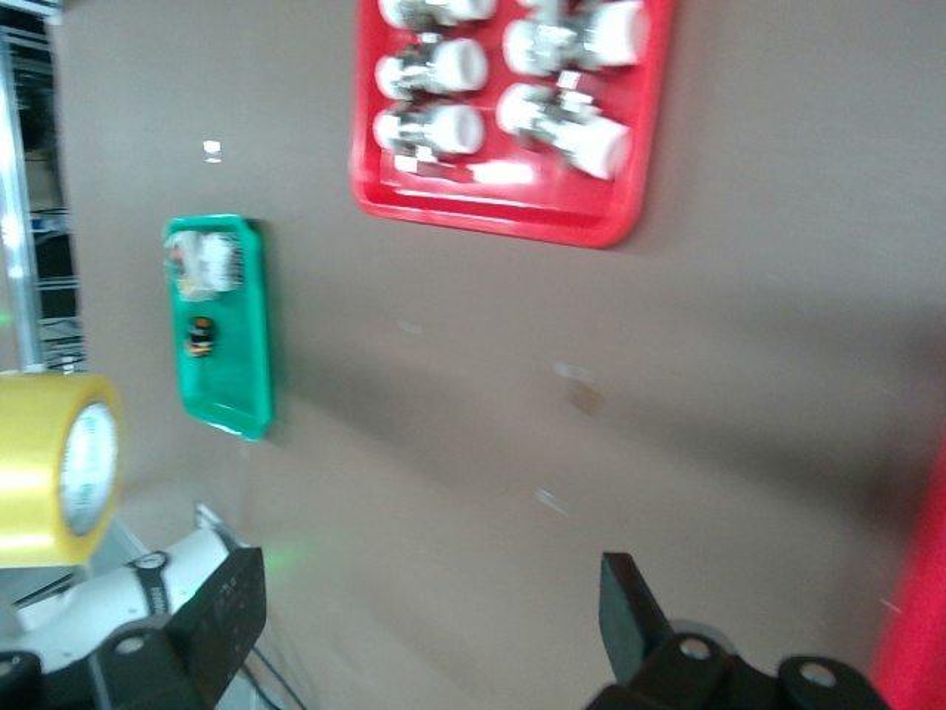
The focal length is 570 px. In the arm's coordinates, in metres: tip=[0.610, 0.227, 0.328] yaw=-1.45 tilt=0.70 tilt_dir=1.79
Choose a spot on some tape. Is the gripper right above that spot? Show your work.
Tape: pixel (52, 466)
Going straight down, the gripper lands at: (747, 372)
Offset right in the picture ≈ -0.215 m
Offset up in the picture ≈ -0.009 m
Picture right, in the arm's axes = (cos(yaw), sin(yaw)) = (cos(-1.45), sin(-1.45)) = (0.121, -0.993)
Picture up, in the arm's axes = (-sin(yaw), cos(yaw)) = (0.993, 0.121)
Move = offset right * picture right + offset up * picture up = -0.215 * (0.121, -0.993) + (-0.009) * (0.993, 0.121) = (-0.035, 0.212) m
Target = tip + move = (0.610, 0.227) + (-0.035, 0.212) = (0.575, 0.439) m
Length of the move = sqrt((-0.035)^2 + 0.212^2) = 0.215 m
Lined up (within 0.02 m)? 0.215 >= 0.02, so no
